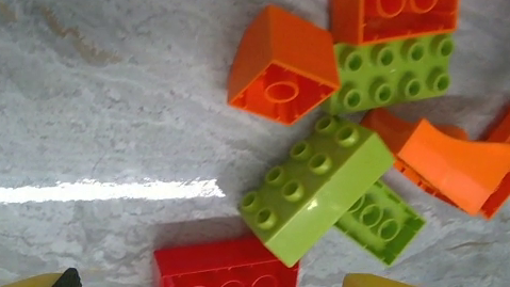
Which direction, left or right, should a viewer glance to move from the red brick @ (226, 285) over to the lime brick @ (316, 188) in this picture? Right.
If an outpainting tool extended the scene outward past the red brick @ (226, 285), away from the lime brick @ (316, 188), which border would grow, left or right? Left.
